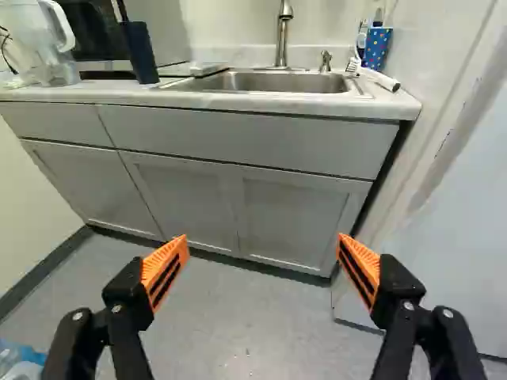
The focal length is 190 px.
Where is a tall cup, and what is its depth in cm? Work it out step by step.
Location: (139, 51)
Opposite edges: (130, 54), (152, 48)
Span in the image = √((152 - 130)² + (54 - 48)²) = 23 px
Actual span ≈ 7.0 cm
Distance = focal length · actual span / span in the image = 190 · 7.0 / 23 = 57.8 cm
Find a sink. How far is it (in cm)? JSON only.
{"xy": [286, 81], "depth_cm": 83.6}
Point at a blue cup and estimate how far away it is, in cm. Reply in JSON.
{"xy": [376, 50], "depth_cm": 68.6}
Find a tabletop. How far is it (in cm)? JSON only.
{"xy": [261, 102], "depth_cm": 47.8}
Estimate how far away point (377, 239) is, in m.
0.530
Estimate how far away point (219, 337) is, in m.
0.790
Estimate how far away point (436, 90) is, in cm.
36.3
